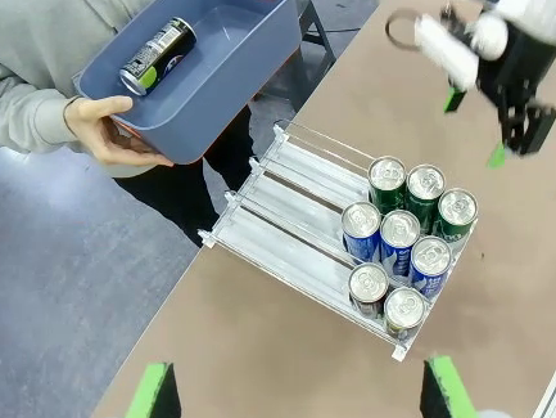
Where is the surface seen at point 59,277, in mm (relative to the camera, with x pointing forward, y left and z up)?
(1883, 973, -294)

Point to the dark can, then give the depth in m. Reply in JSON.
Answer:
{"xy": [158, 54], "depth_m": 0.616}

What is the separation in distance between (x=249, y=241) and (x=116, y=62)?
1.157 ft

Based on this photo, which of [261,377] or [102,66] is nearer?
[102,66]

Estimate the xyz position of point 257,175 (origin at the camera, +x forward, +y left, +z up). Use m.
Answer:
(0.802, 0.036, 0.058)

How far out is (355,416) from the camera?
61.7cm

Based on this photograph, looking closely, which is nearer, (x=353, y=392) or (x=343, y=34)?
(x=353, y=392)

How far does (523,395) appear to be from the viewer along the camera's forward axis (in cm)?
56.8

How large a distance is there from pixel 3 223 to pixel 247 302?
6.366 feet

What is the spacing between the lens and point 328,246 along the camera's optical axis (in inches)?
28.46

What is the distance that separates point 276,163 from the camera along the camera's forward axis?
0.803 metres

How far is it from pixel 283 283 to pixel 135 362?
0.935ft

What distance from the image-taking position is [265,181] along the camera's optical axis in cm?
79.4

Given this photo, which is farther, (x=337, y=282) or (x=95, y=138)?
(x=337, y=282)

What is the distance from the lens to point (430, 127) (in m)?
0.772

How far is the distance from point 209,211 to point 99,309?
2.960ft

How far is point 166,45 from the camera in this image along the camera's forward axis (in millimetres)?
619

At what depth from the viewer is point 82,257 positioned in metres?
1.893
